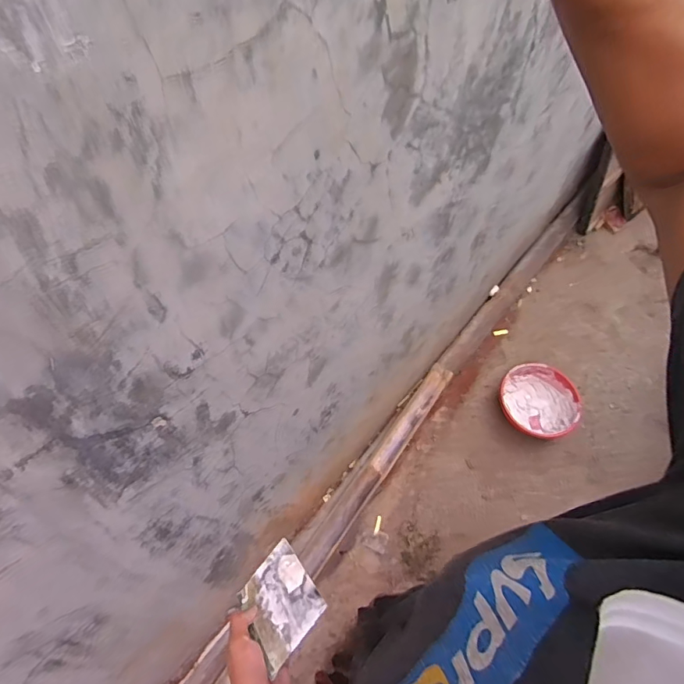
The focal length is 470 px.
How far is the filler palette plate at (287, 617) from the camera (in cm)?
50.2
